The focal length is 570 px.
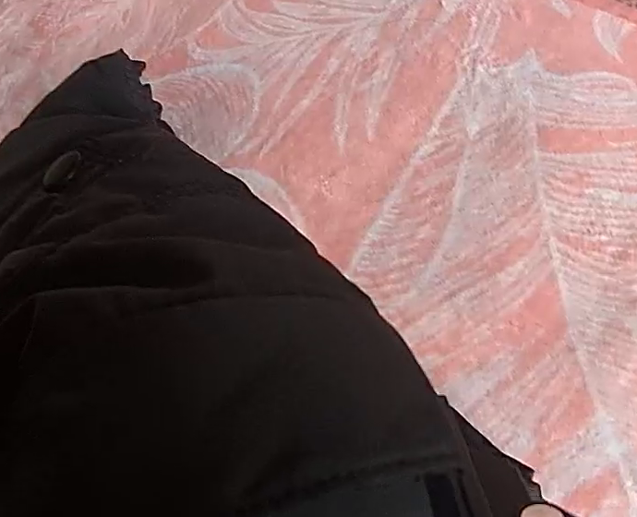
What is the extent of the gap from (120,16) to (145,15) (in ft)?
0.10

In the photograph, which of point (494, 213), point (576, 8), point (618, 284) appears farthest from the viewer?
point (576, 8)

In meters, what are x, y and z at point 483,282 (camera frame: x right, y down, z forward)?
(0.067, 0.009, 0.224)

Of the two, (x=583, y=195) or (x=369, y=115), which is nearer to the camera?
(x=583, y=195)

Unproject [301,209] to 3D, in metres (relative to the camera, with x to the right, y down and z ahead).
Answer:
(-0.008, -0.024, 0.272)

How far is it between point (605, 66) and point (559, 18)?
1.60 inches

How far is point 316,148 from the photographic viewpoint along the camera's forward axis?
283 millimetres

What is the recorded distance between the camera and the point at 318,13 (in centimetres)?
32.7

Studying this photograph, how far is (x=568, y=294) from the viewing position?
0.21m

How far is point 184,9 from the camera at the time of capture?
38.7 cm

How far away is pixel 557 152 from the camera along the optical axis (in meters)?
0.23

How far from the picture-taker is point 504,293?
21.9 centimetres

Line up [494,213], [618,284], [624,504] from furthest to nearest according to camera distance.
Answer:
[494,213] → [618,284] → [624,504]

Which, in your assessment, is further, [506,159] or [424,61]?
[424,61]

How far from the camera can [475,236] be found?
23.3 centimetres

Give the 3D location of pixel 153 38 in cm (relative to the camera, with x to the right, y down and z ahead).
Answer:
(-12.3, -16.3, 38.5)

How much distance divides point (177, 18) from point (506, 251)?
0.30 m

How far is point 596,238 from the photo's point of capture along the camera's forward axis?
0.21 metres

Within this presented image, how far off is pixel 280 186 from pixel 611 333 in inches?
6.69

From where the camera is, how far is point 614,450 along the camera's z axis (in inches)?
7.07

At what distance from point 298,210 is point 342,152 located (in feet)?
0.12

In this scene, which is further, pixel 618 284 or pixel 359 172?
pixel 359 172

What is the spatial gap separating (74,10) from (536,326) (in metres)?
0.47
